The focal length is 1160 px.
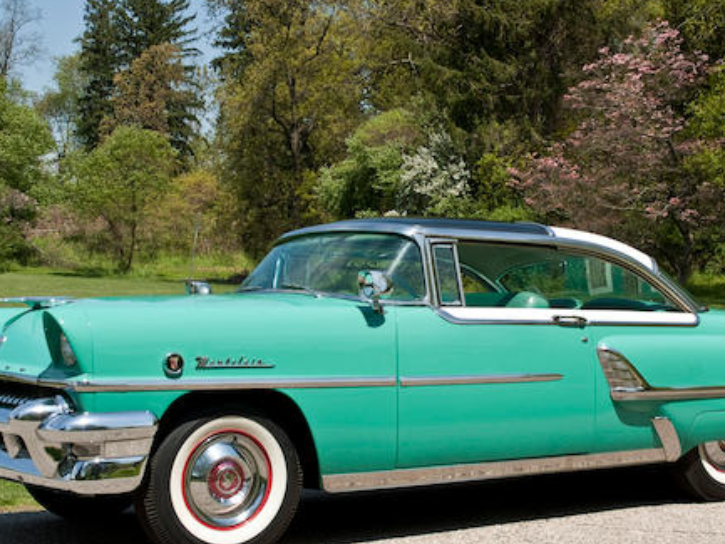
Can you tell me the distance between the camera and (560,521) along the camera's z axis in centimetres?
610

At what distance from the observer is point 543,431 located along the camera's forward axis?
19.3 feet

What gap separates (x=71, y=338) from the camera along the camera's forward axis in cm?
476

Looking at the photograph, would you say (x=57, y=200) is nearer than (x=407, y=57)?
No

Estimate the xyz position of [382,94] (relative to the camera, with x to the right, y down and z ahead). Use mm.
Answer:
(913, -7996, 52451)

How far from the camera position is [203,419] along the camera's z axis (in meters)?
5.02

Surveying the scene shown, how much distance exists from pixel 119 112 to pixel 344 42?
3340 centimetres

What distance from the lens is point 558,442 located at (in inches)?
234

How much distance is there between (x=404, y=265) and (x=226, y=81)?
5584 centimetres

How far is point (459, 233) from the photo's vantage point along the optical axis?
19.7ft

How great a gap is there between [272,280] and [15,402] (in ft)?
5.35

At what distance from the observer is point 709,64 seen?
3722 cm

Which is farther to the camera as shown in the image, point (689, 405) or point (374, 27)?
point (374, 27)

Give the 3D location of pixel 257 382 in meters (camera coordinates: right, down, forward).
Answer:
(-0.46, 0.48, 5.08)

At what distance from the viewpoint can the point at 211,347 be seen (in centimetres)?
502

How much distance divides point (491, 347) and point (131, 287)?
126ft

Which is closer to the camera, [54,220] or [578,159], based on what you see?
[578,159]

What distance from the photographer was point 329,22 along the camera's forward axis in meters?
51.5

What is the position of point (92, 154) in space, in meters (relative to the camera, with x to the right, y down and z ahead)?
(-14.01, -6.09, 61.15)

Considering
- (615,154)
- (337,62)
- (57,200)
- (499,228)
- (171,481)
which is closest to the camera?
(171,481)

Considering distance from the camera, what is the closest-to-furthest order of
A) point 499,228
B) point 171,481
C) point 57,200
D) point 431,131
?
1. point 171,481
2. point 499,228
3. point 431,131
4. point 57,200

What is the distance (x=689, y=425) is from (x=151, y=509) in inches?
122

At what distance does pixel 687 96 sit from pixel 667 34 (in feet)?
7.62
